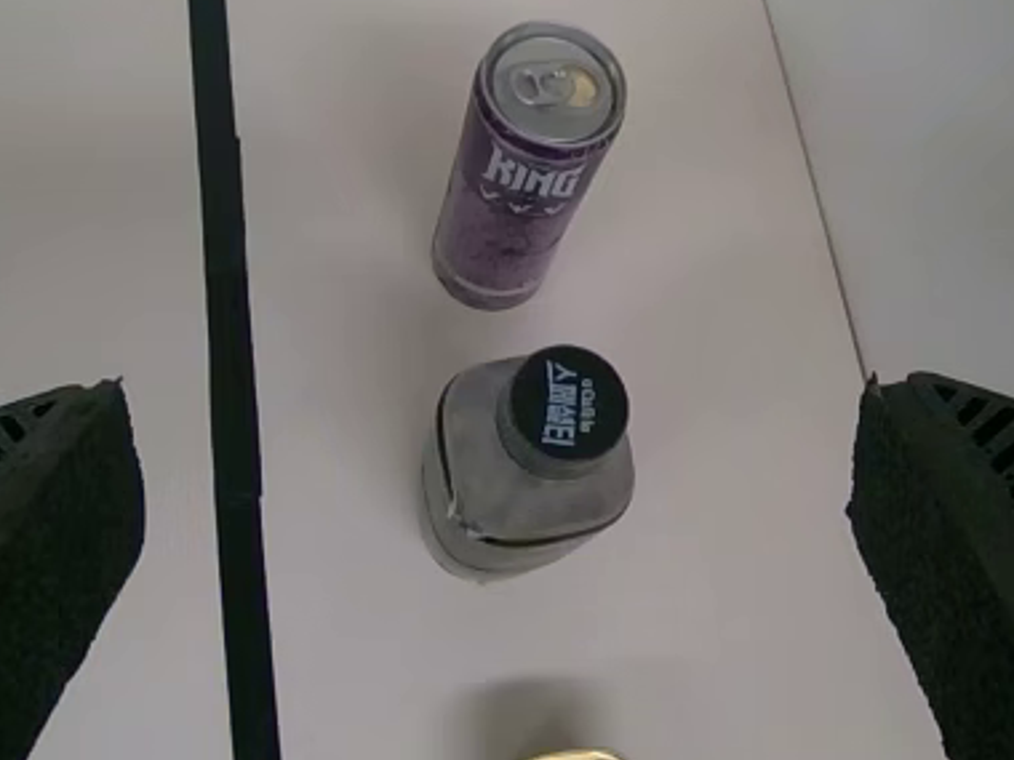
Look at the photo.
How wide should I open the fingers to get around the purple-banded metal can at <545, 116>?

Around 50 mm, I'd say.

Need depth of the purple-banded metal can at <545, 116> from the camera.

About 378 mm from the camera.

